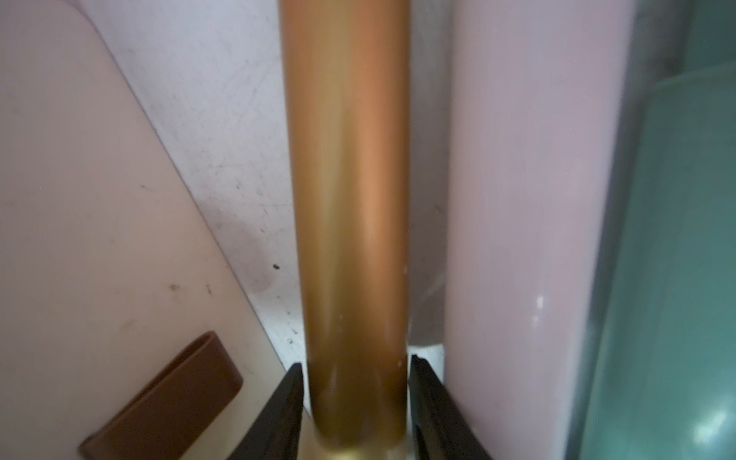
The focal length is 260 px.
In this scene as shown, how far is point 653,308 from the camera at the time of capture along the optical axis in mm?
63

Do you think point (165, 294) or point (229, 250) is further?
point (229, 250)

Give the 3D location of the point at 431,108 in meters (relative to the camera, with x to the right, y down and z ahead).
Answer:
(0.023, -0.035, 0.079)

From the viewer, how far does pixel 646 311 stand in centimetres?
6.5

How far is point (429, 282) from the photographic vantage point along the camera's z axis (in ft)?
0.315

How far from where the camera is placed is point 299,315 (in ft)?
0.370

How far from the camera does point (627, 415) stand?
72mm

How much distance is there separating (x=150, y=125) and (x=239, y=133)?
37mm

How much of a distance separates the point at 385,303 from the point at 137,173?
9.2 centimetres

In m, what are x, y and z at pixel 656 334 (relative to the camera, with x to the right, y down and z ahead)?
(0.074, 0.024, 0.064)

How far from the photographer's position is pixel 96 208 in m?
0.074

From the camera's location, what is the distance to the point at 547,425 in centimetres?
6.8

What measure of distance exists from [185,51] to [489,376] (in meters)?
0.135

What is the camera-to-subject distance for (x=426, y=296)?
0.321 ft

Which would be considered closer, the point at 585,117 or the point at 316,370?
the point at 585,117

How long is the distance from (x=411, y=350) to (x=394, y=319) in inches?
1.53

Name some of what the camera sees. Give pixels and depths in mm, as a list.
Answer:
- gold microphone [351,199]: 66 mm

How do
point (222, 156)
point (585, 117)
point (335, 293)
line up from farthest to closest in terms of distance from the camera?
point (222, 156)
point (335, 293)
point (585, 117)
